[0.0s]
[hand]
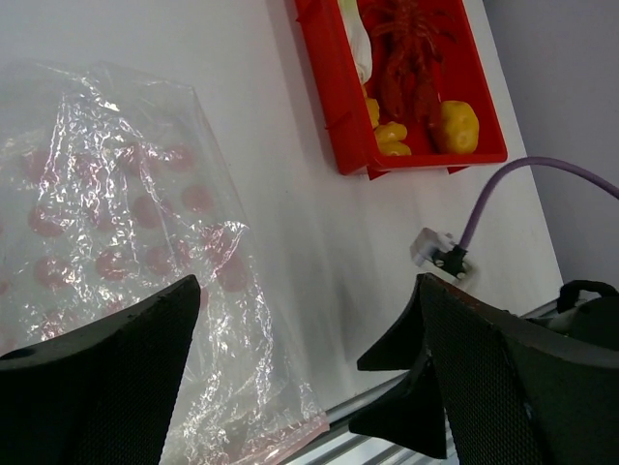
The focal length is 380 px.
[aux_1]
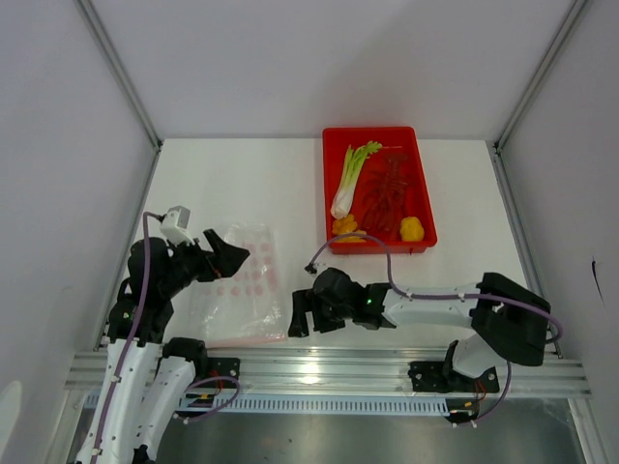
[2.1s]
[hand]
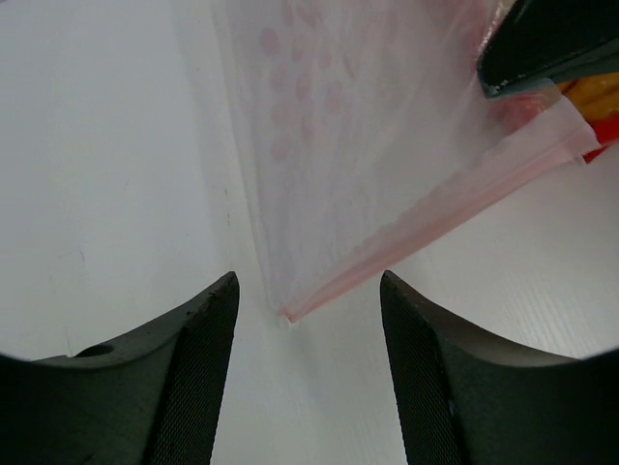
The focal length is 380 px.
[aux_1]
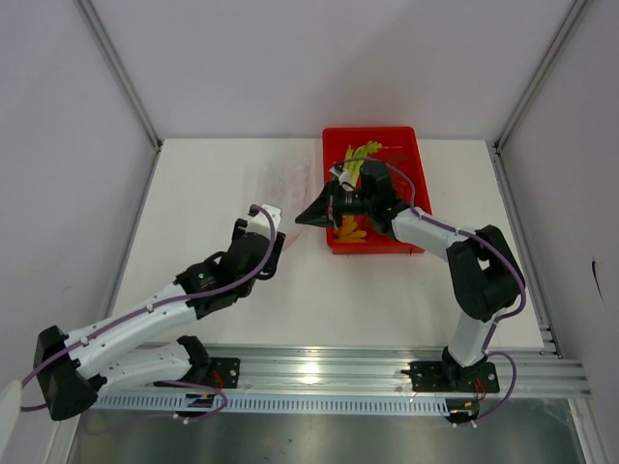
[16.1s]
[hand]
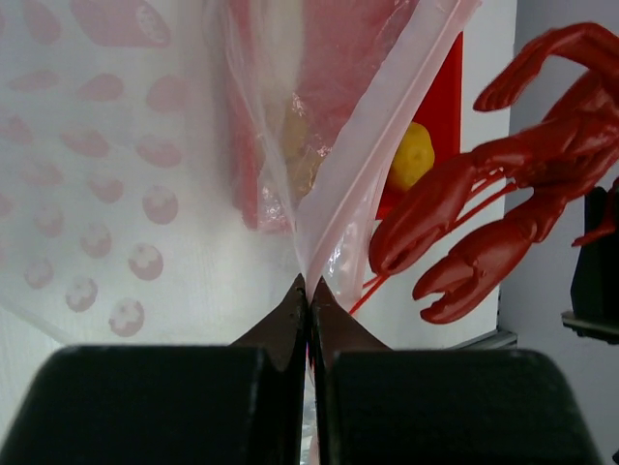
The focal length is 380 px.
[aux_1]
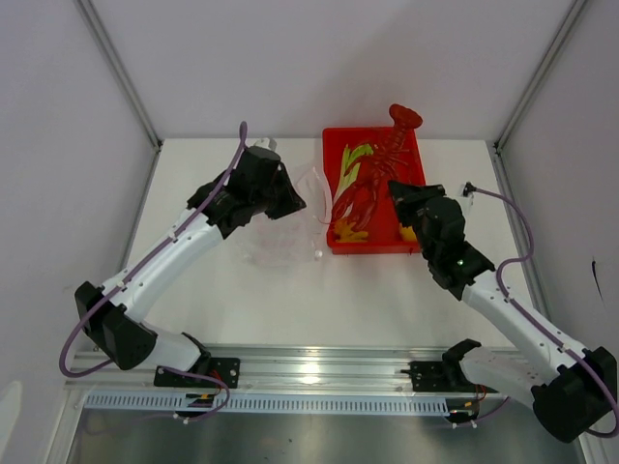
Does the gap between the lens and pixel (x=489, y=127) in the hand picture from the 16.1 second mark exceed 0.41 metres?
Yep
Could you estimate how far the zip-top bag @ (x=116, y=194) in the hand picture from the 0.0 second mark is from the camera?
Approx. 0.309 metres
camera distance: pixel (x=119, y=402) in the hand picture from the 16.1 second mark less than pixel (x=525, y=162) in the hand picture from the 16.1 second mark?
Yep
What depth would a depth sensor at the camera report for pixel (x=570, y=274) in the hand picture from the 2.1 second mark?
Approx. 0.285 metres
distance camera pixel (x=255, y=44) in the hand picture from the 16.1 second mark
Approx. 0.376 metres
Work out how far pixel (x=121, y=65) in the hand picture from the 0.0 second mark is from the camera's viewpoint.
Approx. 0.333 metres
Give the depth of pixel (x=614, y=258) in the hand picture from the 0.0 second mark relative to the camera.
Approx. 0.739 metres
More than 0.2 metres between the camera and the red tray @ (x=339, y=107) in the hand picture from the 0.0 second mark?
Yep
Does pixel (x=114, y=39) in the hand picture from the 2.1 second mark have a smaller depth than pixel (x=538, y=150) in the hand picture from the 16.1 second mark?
Nope
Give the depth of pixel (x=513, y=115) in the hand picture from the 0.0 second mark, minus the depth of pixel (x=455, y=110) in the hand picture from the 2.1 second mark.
0.467 metres
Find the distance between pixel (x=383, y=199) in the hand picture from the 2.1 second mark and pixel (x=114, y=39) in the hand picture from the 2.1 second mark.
Approx. 0.366 metres
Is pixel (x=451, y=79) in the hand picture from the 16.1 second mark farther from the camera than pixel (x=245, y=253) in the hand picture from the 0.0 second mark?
Yep
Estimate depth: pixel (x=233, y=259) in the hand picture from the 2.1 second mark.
Approx. 0.341 metres
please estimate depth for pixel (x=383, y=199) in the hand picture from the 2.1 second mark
Approx. 0.328 metres
